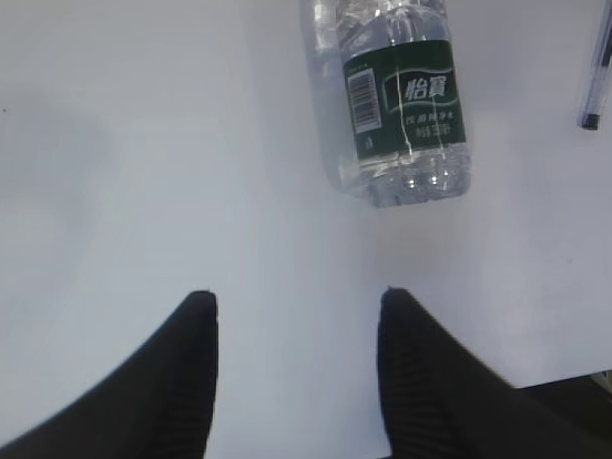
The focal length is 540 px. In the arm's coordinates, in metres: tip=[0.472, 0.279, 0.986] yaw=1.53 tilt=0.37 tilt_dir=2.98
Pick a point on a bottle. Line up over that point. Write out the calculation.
Bottle: pixel (393, 26)
Spot straight below the gripper: (277, 239)
Offset right in the picture ≈ 0.057 m
Offset up in the picture ≈ 0.114 m
Picture right, in the arm's axes = (cos(yaw), sin(yaw)) = (cos(1.53), sin(1.53)) = (0.041, 0.999)
Picture up, in the arm's axes = (-sin(yaw), cos(yaw)) = (-0.999, 0.041)
Move = offset right × picture right + offset up × picture up = 0.057 × (0.041, 0.999) + 0.114 × (-0.999, 0.041) = (-0.112, 0.062) m
New position = tip + move = (0.472, 0.279) + (-0.112, 0.062) = (0.360, 0.341) m
Distance to move = √((-0.112)² + 0.062²) = 0.128 m
Lined up already (within 0.02 m)? 0.128 ≥ 0.02, so no
